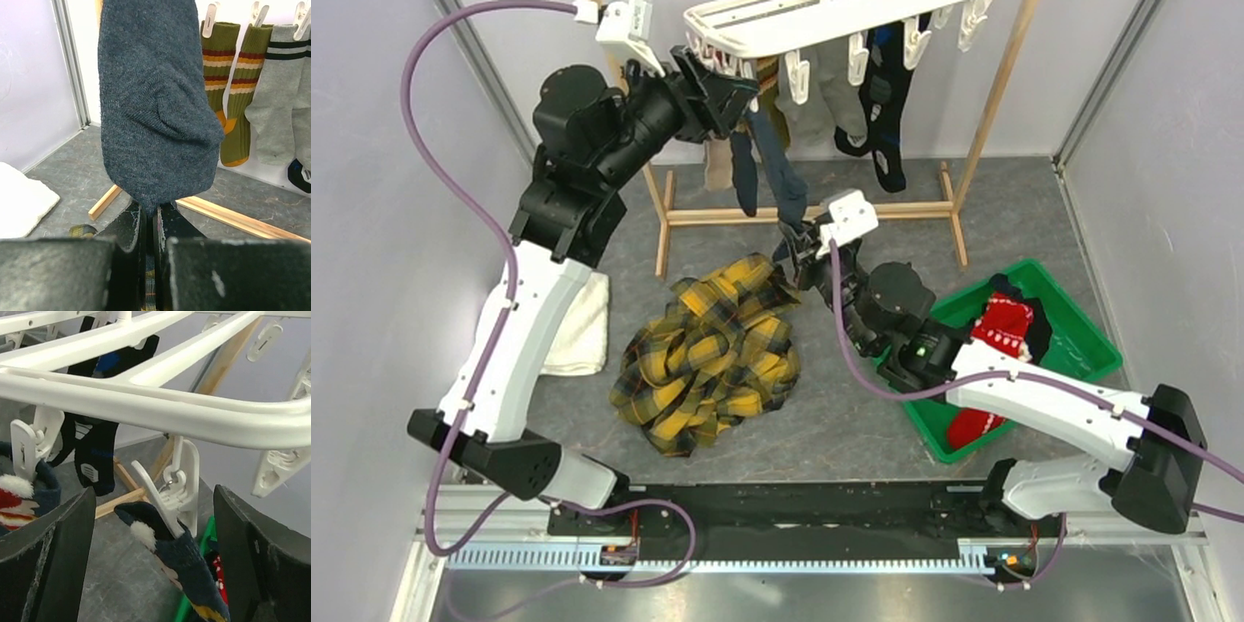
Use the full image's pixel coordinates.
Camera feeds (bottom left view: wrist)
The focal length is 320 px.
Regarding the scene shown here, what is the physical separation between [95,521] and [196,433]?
639 mm

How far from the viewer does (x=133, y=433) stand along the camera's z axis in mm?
938

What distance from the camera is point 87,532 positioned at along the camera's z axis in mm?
131

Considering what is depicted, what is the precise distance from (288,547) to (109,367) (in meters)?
0.45

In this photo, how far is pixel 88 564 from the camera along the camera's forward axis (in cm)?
65.2

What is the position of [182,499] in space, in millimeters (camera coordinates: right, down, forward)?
(15, 18, 178)

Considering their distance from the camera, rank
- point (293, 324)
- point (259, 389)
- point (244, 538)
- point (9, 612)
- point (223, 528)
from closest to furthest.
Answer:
point (9, 612) < point (244, 538) < point (223, 528) < point (293, 324) < point (259, 389)

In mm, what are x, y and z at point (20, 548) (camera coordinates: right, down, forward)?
(-33, 20, 78)

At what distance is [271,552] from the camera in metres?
0.07

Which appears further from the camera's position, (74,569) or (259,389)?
(259,389)

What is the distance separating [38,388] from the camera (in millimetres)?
140

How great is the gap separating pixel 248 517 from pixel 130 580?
612mm

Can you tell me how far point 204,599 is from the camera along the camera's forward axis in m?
0.20

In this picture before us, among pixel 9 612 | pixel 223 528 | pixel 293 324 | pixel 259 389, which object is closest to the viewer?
pixel 9 612

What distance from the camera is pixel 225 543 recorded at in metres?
0.12

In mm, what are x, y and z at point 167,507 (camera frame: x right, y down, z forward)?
(7, 23, 177)

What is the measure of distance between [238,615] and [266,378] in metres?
0.79

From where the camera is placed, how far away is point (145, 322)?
0.29 m

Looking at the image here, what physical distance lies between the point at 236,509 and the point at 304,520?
2.628 feet

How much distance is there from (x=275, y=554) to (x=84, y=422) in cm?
53.9

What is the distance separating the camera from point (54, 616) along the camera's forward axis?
90 millimetres

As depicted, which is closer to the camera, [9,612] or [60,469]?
[9,612]

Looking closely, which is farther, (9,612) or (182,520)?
(182,520)
